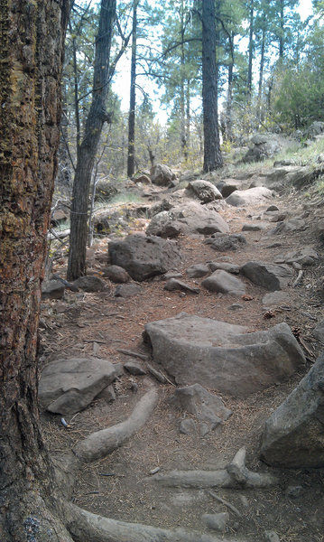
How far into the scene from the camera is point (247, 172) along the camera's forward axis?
10734 mm

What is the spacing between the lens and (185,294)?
188 inches

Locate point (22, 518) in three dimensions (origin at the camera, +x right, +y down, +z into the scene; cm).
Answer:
(-52, 93, 150)

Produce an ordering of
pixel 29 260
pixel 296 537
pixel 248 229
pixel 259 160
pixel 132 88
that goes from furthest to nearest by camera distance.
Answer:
pixel 132 88 > pixel 259 160 > pixel 248 229 > pixel 296 537 > pixel 29 260

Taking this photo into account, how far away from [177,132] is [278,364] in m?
22.7

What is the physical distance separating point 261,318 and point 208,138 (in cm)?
905

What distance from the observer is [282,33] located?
24.9 m

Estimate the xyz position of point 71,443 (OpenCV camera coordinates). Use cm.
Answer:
(-56, 107, 250)

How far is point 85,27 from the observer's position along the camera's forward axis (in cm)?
688

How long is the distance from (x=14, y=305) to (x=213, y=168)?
11138mm

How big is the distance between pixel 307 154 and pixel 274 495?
886cm

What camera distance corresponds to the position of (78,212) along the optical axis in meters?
5.43

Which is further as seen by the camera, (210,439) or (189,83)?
(189,83)

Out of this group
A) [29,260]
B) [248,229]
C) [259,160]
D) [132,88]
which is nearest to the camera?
[29,260]

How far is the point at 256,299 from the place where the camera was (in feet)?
14.4

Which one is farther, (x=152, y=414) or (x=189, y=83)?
(x=189, y=83)

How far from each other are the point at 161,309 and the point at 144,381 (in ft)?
4.44

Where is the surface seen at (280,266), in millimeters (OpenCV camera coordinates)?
(1411, -48, 4809)

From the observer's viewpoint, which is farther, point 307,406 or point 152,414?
point 152,414

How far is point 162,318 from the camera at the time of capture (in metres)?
4.15

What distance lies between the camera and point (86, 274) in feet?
18.1

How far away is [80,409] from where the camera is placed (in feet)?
9.18

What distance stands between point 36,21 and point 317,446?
238 cm
